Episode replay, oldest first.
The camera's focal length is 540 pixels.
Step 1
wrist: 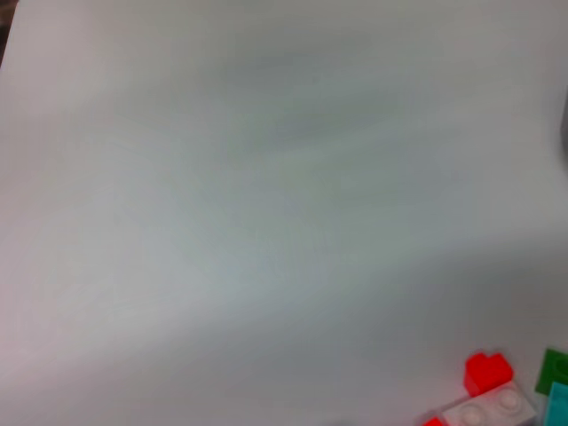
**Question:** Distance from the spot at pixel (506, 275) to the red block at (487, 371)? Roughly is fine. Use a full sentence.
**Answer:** Taking depth into account, the red block at (487, 371) and the spot at pixel (506, 275) are 6 centimeters apart.

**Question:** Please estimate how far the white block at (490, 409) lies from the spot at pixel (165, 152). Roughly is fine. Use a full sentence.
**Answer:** The segment joining the white block at (490, 409) and the spot at pixel (165, 152) has a length of 26 centimeters.

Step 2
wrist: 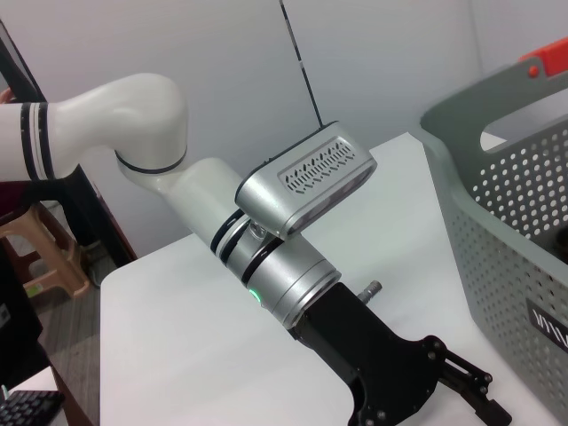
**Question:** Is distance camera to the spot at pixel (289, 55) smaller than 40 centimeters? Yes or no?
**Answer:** No

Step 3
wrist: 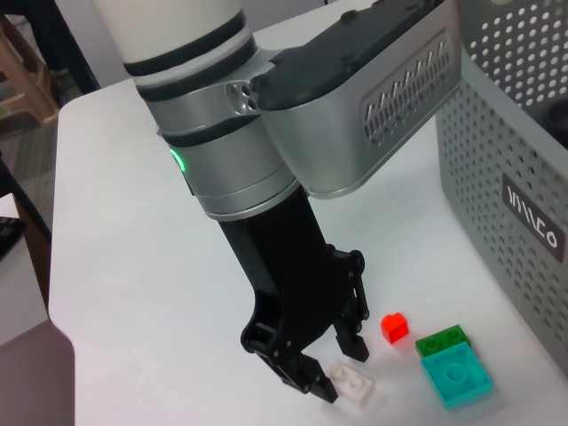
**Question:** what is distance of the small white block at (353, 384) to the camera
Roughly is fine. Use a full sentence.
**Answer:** The camera sees the small white block at (353, 384) at a depth of 36 centimeters.

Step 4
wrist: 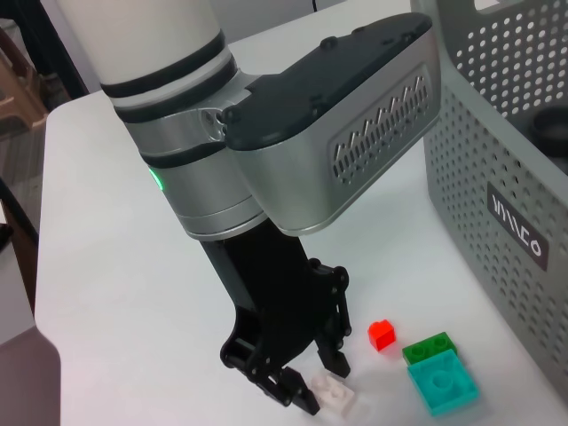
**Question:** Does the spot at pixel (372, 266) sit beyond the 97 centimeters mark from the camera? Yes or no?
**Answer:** No

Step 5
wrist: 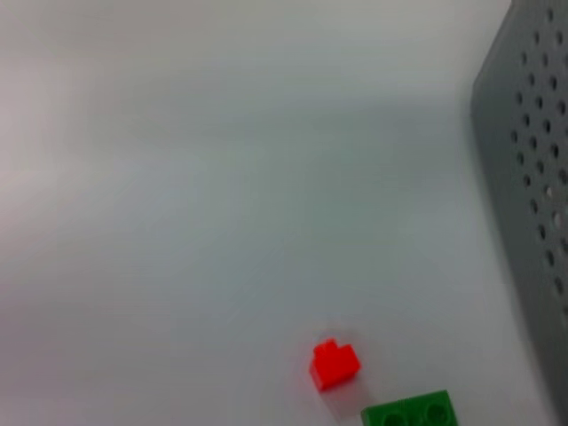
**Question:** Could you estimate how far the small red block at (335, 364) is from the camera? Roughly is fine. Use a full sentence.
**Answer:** The distance between the lens and the small red block at (335, 364) is 19 centimeters.

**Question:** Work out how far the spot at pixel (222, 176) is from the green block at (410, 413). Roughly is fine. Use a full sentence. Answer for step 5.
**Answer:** Between the spot at pixel (222, 176) and the green block at (410, 413), the distance is 13 centimeters.

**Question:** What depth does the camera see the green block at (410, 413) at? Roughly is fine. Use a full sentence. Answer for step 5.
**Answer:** The range from the camera to the green block at (410, 413) is 19 centimeters.

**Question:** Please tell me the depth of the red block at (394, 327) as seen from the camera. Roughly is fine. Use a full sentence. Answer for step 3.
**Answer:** The photo places the red block at (394, 327) at a depth of 36 centimeters.

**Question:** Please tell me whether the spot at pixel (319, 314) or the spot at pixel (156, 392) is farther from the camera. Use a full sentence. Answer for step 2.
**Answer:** Of the spot at pixel (319, 314) and the spot at pixel (156, 392), the camera is farther from the spot at pixel (156, 392).

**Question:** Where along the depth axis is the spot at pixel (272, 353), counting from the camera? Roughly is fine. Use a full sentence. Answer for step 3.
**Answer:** Seen from the camera, the spot at pixel (272, 353) lies at a depth of 27 centimeters.

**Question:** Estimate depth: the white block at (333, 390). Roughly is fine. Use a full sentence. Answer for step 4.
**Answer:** Relative to the camera, the white block at (333, 390) sits at a depth of 36 centimeters.

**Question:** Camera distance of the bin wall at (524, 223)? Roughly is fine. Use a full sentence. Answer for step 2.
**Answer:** The distance between the camera and the bin wall at (524, 223) comes out to 50 centimeters.

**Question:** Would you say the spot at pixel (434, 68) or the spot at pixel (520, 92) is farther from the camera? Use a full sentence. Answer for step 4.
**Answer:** Depth comparison of the spot at pixel (434, 68) and the spot at pixel (520, 92): the farther is the spot at pixel (520, 92).

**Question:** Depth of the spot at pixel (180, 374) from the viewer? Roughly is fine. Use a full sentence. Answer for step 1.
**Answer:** From the lens, the spot at pixel (180, 374) is about 25 centimeters away.

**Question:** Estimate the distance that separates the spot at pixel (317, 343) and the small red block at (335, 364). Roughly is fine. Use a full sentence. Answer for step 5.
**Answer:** The actual distance between the spot at pixel (317, 343) and the small red block at (335, 364) is close to 2 centimeters.

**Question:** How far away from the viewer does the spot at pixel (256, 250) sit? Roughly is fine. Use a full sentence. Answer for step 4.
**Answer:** The camera sees the spot at pixel (256, 250) at a depth of 26 centimeters.

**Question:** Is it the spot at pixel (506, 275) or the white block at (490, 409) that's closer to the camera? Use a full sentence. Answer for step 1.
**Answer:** In the comparison between the spot at pixel (506, 275) and the white block at (490, 409), the closer to the camera is the white block at (490, 409).

